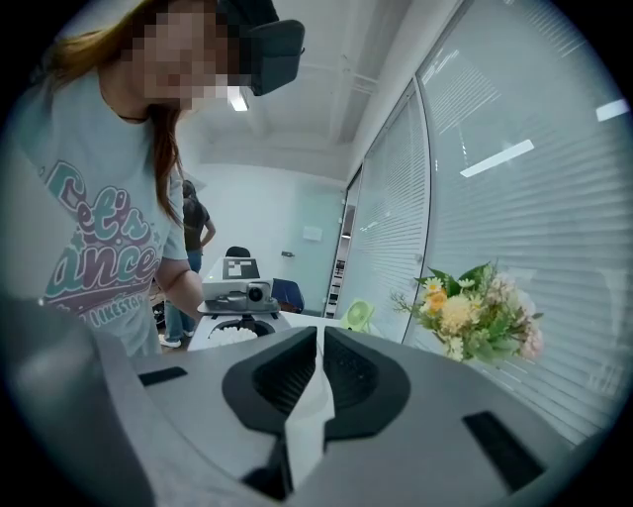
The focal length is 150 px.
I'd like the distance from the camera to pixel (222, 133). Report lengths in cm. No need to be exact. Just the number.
221
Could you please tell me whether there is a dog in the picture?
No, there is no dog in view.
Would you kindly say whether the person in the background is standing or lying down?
The person in the background is standing.
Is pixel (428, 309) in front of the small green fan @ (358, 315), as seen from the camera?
yep
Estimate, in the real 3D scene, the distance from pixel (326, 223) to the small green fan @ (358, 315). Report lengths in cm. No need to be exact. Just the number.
189
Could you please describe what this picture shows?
A fisheye view over a grey and black gripper shows a person in a printed T-shirt leaning in at the left of a bright office-like room, with another person in the background and a bunch of flowers near a glass partition on the right.
